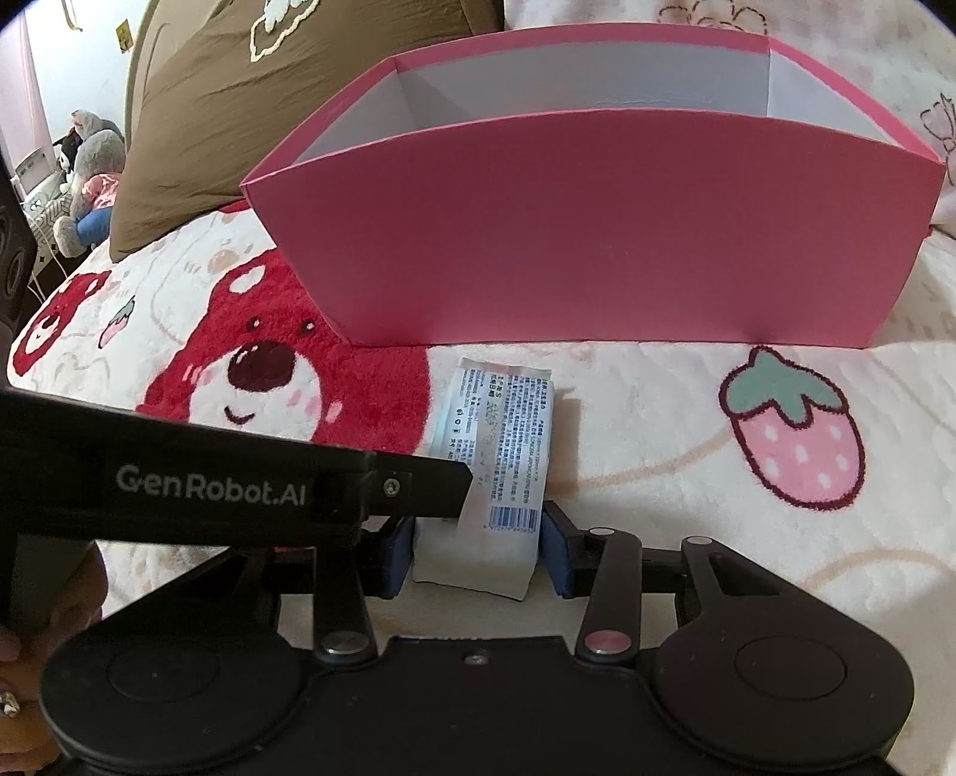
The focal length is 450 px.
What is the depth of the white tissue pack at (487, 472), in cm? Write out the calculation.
Physical size ≈ 7.2 cm
Opposite edges: (472, 589), (502, 365)
Size in the image = √((502 − 472)² + (589 − 365)²) = 226 px
Distance = focal length × physical size / size in the image = 450 × 7.2 / 226 = 14.3 cm
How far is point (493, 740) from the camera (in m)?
0.041
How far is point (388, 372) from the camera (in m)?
0.213
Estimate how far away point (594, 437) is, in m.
0.170
